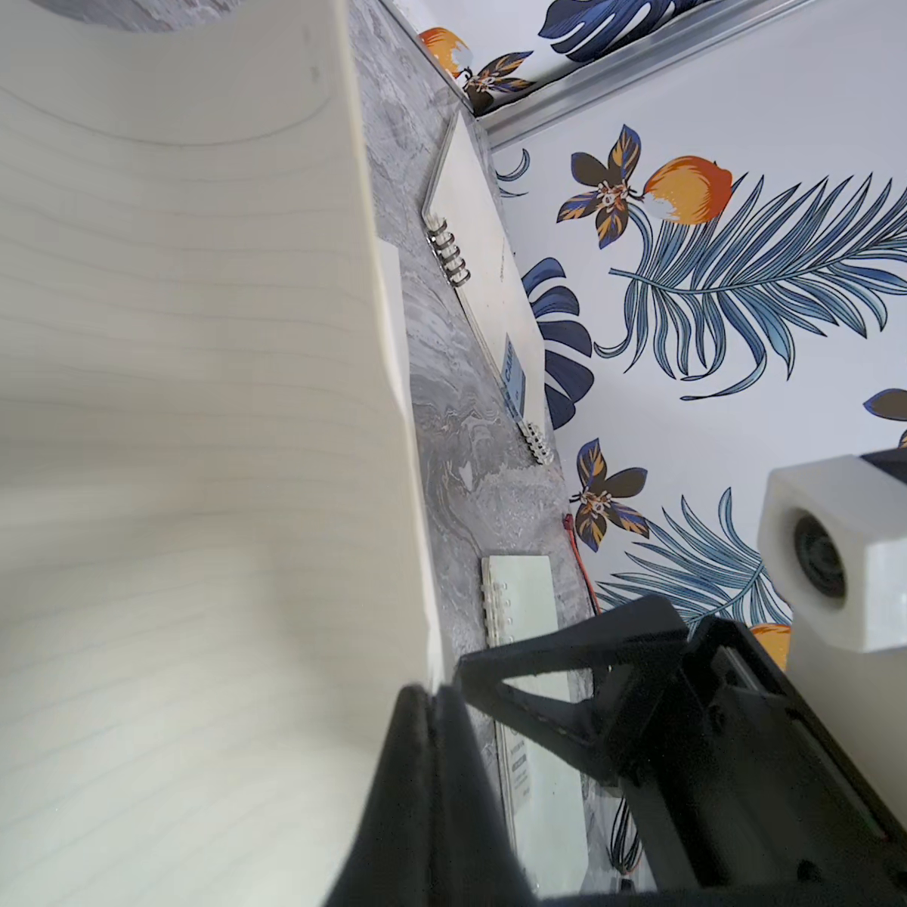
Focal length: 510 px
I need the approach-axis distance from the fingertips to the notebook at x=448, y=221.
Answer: 31.6 cm
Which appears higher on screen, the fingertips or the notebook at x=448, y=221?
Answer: the notebook at x=448, y=221
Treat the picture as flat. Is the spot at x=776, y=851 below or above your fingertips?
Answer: below
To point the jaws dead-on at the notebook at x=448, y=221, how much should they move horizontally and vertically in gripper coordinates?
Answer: 0.9 cm right, 4.9 cm up
